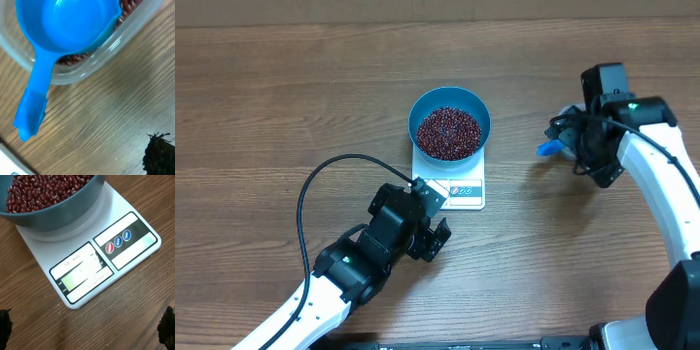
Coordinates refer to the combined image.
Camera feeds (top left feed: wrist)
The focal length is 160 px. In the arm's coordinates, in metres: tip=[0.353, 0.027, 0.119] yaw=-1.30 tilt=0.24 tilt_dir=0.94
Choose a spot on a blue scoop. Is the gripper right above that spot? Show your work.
Blue scoop: at (63, 24)
Where the gripper would land: (86, 90)
Offset right in the picture: about -0.025 m
Offset up in the picture: about 0.082 m
Picture right, in the arm's axes = (cos(yaw), sin(yaw)) = (cos(-1.30), sin(-1.30)) = (0.267, -0.964)
Picture up, in the arm's axes = (-sin(yaw), cos(yaw)) = (0.964, 0.267)
Move = offset right * picture right + offset up * picture up = -0.025 * (0.267, -0.964) + 0.082 * (0.964, 0.267) = (0.072, 0.046) m
New position = tip + move = (0.353, 0.027) + (0.072, 0.046) = (0.425, 0.073) m
Length of the move = sqrt(0.072^2 + 0.046^2) = 0.085 m
Lined up (within 0.02 m)? 0.085 >= 0.02, so no
